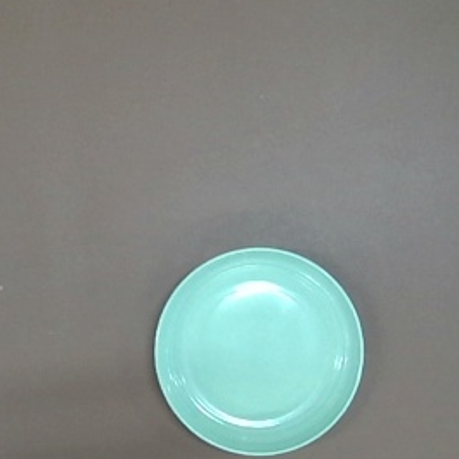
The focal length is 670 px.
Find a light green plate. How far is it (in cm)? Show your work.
Pixel: (260, 333)
Edge pixels: (155, 351), (362, 351)
Span in the image = 362 - 155 = 207 px
Real span ≈ 19.8 cm
Depth = focal length · real span / span in the image = 670 · 19.8 / 207 = 64.1 cm
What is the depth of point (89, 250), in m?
0.66
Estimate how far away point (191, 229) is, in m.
0.66
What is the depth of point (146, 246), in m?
0.66
